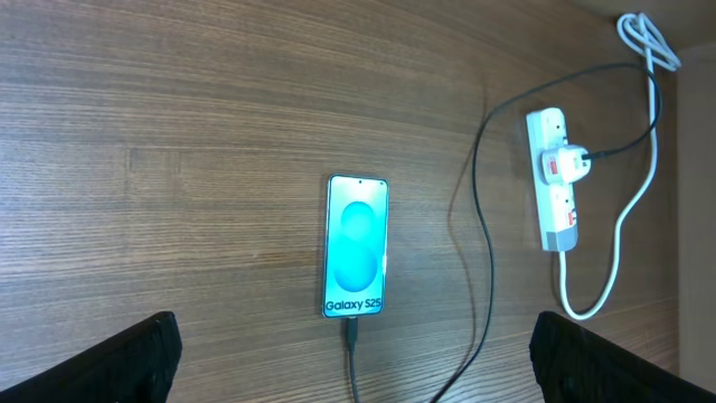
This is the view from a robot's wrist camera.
Q1. In gripper-forward terms, how far away is the charger located at column 349, row 358 from the tips? Round it.
A1. 20 cm.

Q2. Please tell me if, in the camera image, the end effector must shift up or down to be aimed at the charger located at column 349, row 358.
A2. Down.

Q3. Which direction and how far sideways to align the fingertips with the charger located at column 349, row 358? Round it.
A3. 1 cm to the left.

